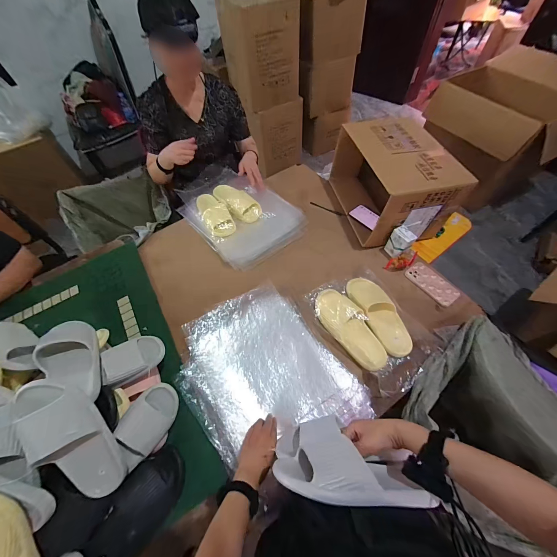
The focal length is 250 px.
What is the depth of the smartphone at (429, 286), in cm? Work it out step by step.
Edges: (410, 266), (454, 302)
Actual size across the line of sight ≈ 18.6 cm
Size in the image = √((454 - 410)² + (302 - 266)²) = 57 px
Depth = focal length × actual size / size in the image = 250 × 18.6 / 57 = 81.6 cm
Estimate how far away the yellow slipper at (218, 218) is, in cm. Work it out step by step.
Edges: (201, 194), (228, 236)
Actual size across the line of sight ≈ 19.6 cm
Size in the image = √((228 - 201)² + (236 - 194)²) = 50 px
Depth = focal length × actual size / size in the image = 250 × 19.6 / 50 = 98.0 cm
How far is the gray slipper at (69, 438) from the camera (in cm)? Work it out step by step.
Edges: (32, 382), (101, 497)
Actual size across the line of sight ≈ 26.8 cm
Size in the image = √((101 - 32)² + (497 - 382)²) = 134 px
Depth = focal length × actual size / size in the image = 250 × 26.8 / 134 = 50.0 cm
